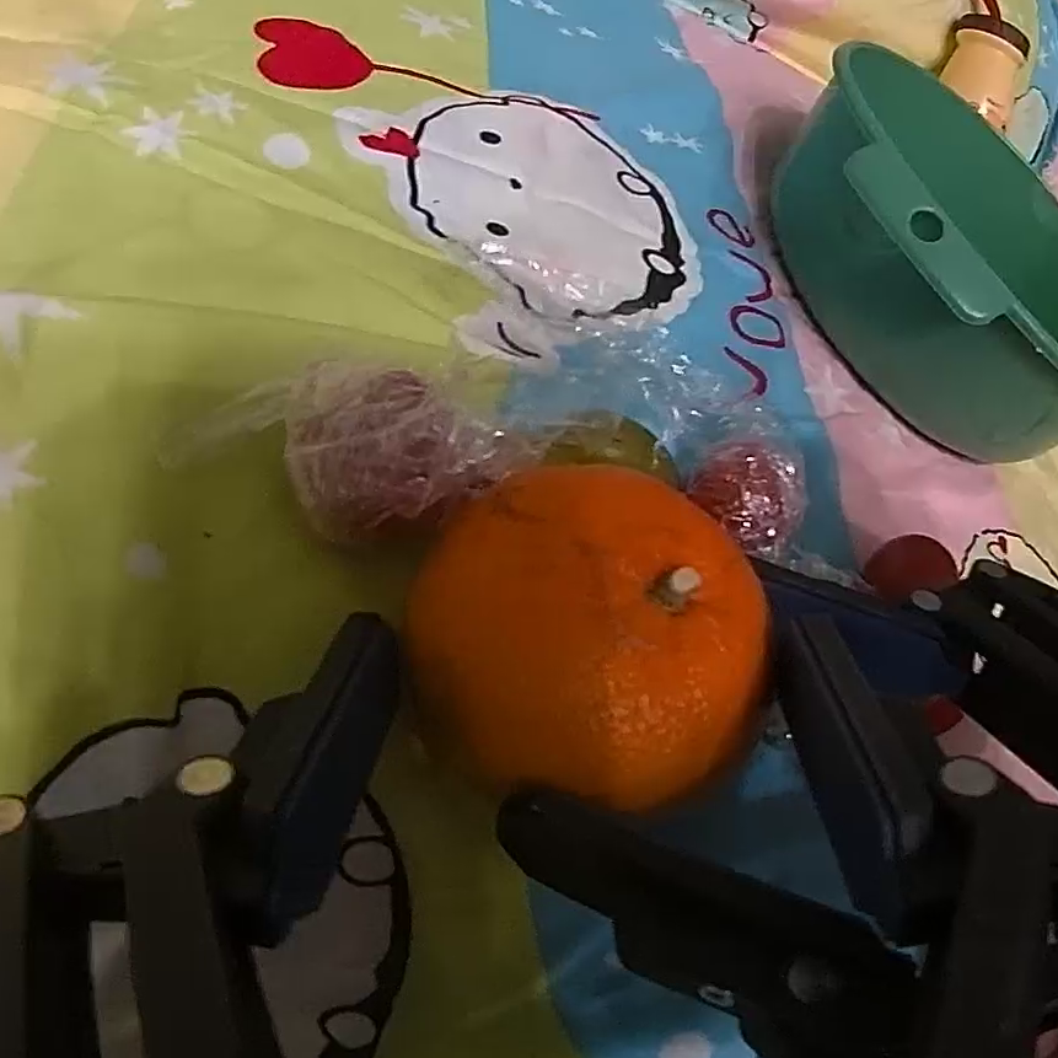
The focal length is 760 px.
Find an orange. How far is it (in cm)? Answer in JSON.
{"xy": [586, 623], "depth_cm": 10.3}
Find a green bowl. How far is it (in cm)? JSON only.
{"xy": [935, 257], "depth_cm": 21.1}
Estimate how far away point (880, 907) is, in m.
0.068
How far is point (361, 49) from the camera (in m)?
0.215
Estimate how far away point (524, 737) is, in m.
0.098
